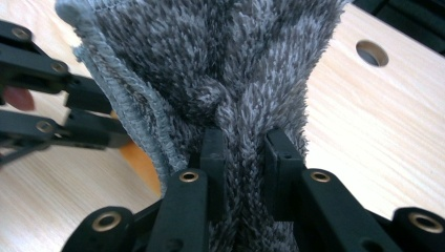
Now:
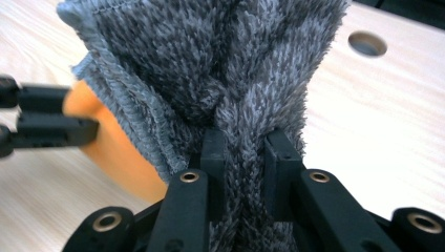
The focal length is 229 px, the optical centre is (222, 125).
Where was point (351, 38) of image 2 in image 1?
[357, 45]
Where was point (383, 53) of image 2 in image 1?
[384, 64]
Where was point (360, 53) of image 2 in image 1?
[364, 60]
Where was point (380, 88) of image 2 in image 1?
[379, 96]
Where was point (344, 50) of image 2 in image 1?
[351, 56]
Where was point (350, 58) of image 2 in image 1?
[355, 63]
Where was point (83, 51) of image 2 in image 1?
hidden
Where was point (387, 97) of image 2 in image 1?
[385, 105]
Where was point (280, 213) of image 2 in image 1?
on the gripper
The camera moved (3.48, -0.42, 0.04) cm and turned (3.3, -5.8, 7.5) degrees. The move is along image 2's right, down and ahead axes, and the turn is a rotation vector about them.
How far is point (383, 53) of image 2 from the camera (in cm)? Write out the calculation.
In image 1: (384, 64)
Lens distortion: small
With the camera's turn undone = (384, 64) rotated by (-3.3, 5.8, -7.5) degrees = (409, 50)
Disparity in x = 409 - 383 = 26 px
Pixels from centre = 409 - 222 = 187 px
Depth = (focal length × move right - pixels from centre × move ahead) / disparity = (229 × 3.48 - 187 × 0.04) / 26 = (796.92 - 7.48) / 26 = 789.44 / 26 = 30.4 cm
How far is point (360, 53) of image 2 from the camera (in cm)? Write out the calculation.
In image 1: (364, 60)
Lens distortion: small
With the camera's turn undone = (364, 60) rotated by (-3.3, 5.8, -7.5) degrees = (386, 50)
Disparity in x = 386 - 360 = 26 px
Pixels from centre = 386 - 222 = 164 px
Depth = (focal length × move right - pixels from centre × move ahead) / disparity = (229 × 3.48 - 164 × 0.04) / 26 = (796.92 - 6.56) / 26 = 790.36 / 26 = 30.4 cm
